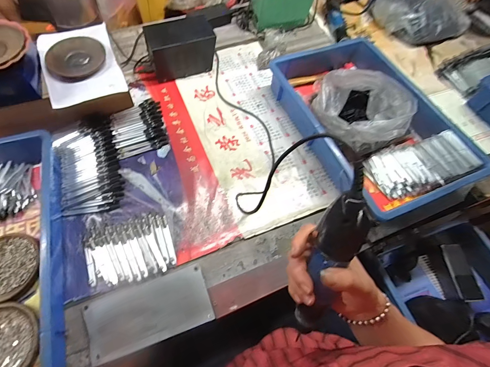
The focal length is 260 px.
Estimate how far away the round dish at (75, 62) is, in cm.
55.7
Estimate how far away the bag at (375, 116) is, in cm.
57.9
